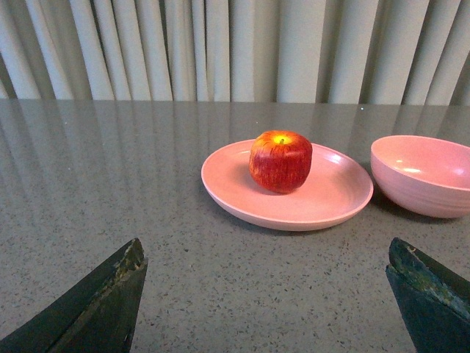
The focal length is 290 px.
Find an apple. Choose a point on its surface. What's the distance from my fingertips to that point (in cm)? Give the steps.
Where the fingertips would meet: pixel (260, 242), depth ≈ 10.2 cm
Apple: pixel (280, 154), depth ≈ 30.7 cm
Ahead = object depth - fingertip depth = 30.7 - 10.2 = 20.5 cm
Right of the fingertips ≈ 3.8 cm
Down from the fingertips ≈ -4.9 cm
Total distance = √(ahead² + right² + down²) = √(20.5² + 3.8² + (-4.9)²) = 21.4 cm
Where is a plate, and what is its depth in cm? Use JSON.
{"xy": [336, 190], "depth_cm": 35.1}
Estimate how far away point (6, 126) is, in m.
0.56
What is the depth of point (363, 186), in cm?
33.2
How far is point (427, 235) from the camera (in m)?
0.29
